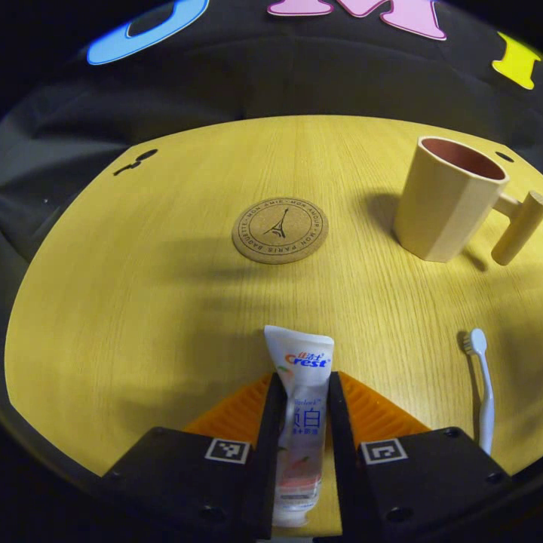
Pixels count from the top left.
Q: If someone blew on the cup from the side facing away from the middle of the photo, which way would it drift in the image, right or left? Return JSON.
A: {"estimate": "left"}
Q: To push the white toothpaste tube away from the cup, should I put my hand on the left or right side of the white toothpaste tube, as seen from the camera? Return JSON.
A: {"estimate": "right"}
